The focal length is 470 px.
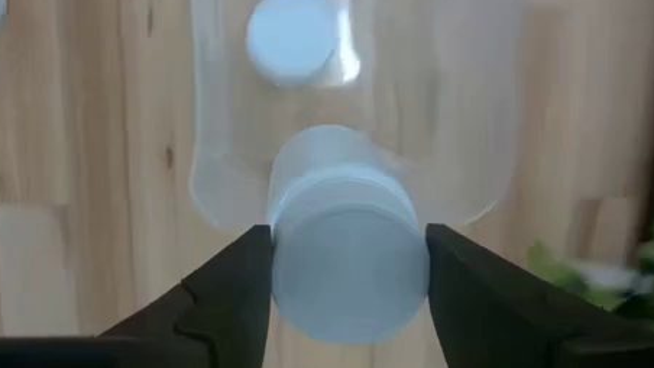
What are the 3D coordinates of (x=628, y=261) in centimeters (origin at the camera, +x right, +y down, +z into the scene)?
(19.8, 5.0, 31.9)

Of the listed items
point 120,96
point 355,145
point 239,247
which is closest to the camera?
point 239,247

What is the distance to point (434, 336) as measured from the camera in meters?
0.313

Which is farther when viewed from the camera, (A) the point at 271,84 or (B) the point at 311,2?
(A) the point at 271,84

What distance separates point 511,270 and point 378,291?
3.3 centimetres

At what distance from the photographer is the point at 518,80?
0.927ft

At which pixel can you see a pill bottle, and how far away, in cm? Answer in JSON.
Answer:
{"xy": [345, 244], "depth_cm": 10.2}

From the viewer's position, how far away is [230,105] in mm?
264

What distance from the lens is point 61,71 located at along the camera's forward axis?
0.248 metres

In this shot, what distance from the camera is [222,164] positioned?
271 millimetres

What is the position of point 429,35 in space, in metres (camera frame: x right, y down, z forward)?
(0.058, -0.085, 0.270)

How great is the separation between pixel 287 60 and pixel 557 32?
181 mm

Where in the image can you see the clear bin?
(475, 71)

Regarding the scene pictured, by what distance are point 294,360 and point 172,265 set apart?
0.098 meters

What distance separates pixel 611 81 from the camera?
11.43 inches

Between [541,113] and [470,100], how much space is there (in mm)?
46

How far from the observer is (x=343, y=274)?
10.4 cm

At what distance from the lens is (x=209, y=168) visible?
0.270 m

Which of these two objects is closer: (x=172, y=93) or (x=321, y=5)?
(x=321, y=5)
